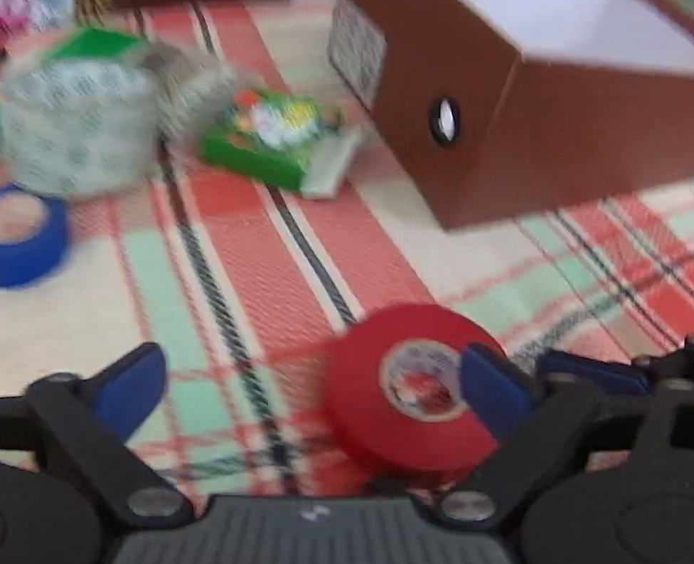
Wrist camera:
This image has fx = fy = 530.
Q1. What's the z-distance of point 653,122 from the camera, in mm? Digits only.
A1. 255

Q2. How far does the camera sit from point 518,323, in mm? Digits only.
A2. 232

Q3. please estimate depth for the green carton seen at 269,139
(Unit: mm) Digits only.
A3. 263

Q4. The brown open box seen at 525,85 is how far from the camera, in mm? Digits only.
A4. 200

